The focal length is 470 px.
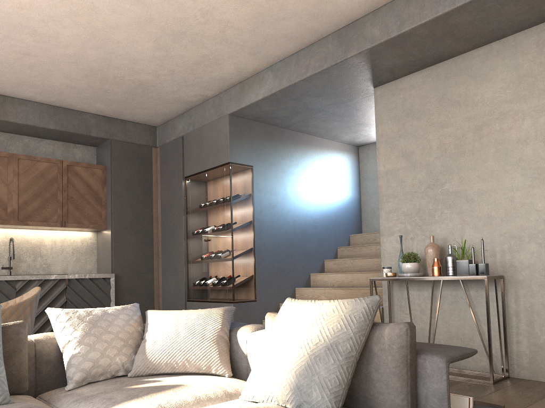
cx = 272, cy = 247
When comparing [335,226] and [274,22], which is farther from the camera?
[335,226]

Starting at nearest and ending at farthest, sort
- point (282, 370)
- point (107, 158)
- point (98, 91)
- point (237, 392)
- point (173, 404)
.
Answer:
point (282, 370), point (173, 404), point (237, 392), point (98, 91), point (107, 158)

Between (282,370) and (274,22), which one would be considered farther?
(274,22)

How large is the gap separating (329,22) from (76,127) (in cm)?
357

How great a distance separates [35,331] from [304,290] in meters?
3.19

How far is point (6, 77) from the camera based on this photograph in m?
4.99

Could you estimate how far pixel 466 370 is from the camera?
3.98 meters

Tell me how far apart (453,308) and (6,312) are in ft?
11.7

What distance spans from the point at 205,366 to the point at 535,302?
2.70 metres

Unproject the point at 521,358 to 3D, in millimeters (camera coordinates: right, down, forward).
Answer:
(1962, 877, 3698)

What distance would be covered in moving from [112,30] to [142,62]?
25.6 inches

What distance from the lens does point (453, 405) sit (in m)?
1.89

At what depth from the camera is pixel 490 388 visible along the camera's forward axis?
3436 mm

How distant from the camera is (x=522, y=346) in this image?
3694 millimetres

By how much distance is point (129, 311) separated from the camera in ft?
8.60

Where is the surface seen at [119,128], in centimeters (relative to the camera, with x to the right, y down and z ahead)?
(-207, -161, 637)

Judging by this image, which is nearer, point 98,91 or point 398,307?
point 398,307

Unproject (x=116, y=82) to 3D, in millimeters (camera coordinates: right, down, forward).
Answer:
(-1720, -1825, 5192)

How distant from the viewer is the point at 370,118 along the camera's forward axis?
18.8 feet

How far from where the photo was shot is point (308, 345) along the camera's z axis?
5.70ft

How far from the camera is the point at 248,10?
387 cm

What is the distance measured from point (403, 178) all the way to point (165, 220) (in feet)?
11.1

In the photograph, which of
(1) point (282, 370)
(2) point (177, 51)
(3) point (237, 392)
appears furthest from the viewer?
(2) point (177, 51)
